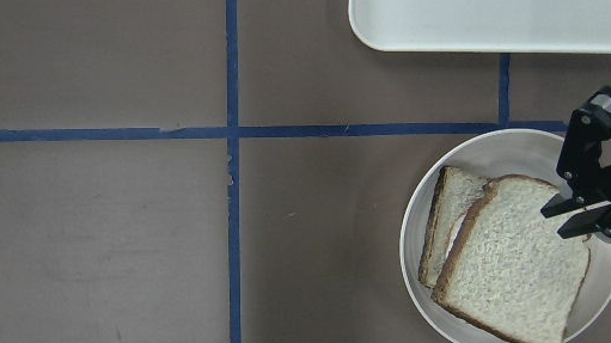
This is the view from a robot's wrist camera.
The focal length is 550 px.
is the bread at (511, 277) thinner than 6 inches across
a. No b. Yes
b
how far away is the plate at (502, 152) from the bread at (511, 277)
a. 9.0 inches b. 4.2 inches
b
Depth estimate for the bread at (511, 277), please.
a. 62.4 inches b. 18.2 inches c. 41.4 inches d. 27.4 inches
b
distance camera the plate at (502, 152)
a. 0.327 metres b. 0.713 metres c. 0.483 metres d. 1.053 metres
c
